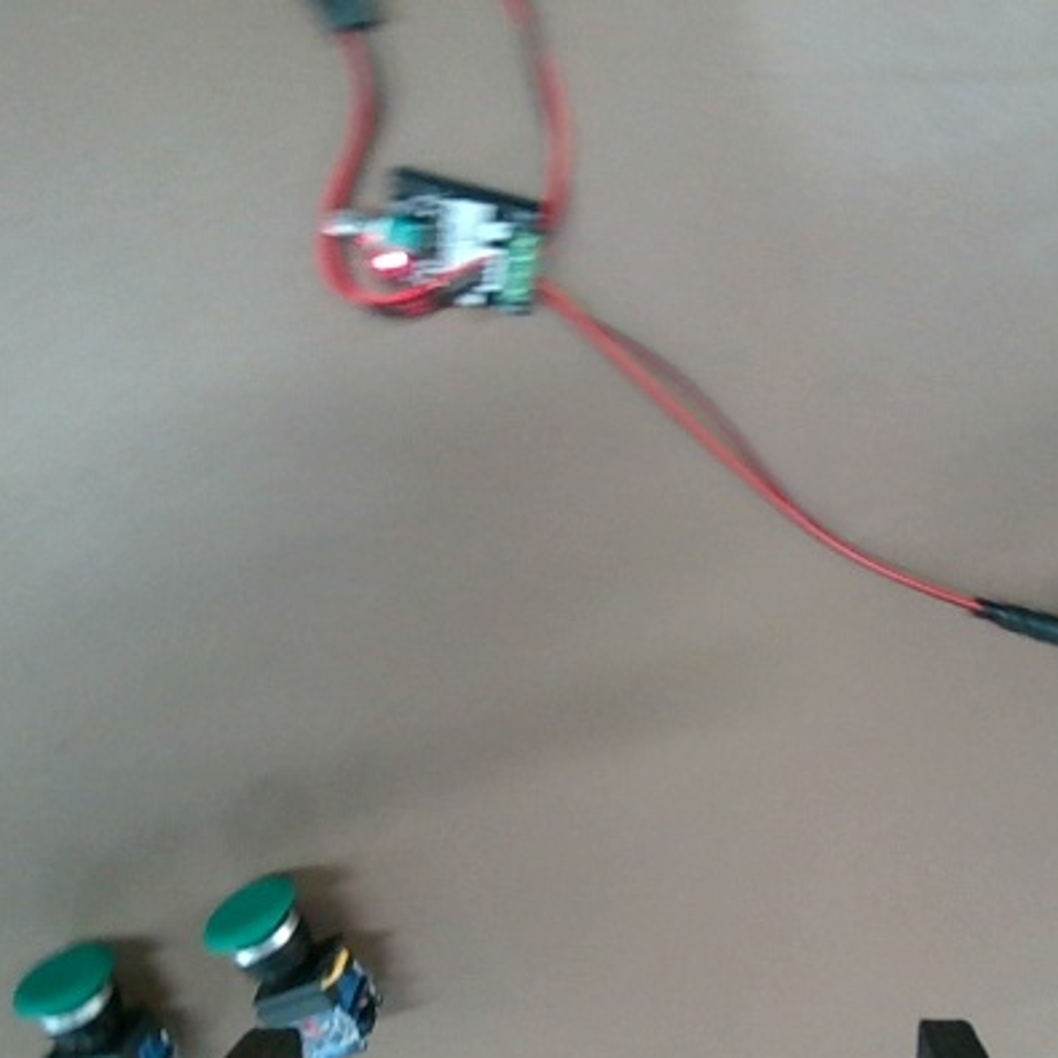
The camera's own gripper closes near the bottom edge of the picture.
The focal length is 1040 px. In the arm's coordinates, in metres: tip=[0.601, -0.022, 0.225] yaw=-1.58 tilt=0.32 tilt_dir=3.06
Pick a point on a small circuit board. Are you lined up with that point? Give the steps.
Small circuit board: pixel (448, 247)
Going straight down, the gripper lands at: (668, 573)
Gap right in the image: about -0.067 m
Gap up in the image: about 0.112 m
Image right, in the arm's axes = (cos(yaw), sin(yaw)) = (cos(-1.58), sin(-1.58)) = (-0.009, -1.000)
Image up, in the arm's axes = (-sin(yaw), cos(yaw)) = (1.000, -0.009)
Move = gap right * image right + gap up * image up = -0.067 * (-0.009, -1.000) + 0.112 * (1.000, -0.009) = (0.113, 0.066) m
Target = tip + move = (0.601, -0.022) + (0.113, 0.066) = (0.714, 0.044) m
Distance to move = sqrt(0.113^2 + 0.066^2) = 0.131 m
Lined up (within 0.02 m)? 0.131 >= 0.02, so no
